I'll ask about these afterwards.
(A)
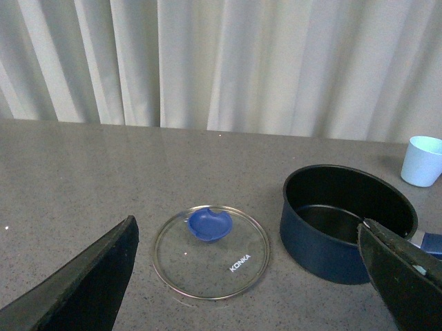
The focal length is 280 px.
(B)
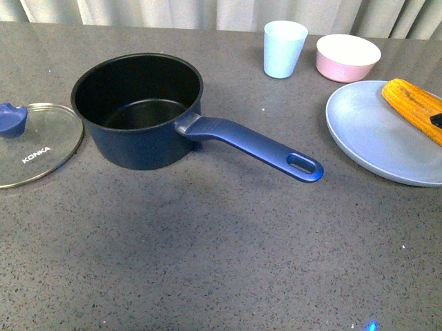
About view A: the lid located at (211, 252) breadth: 167 mm
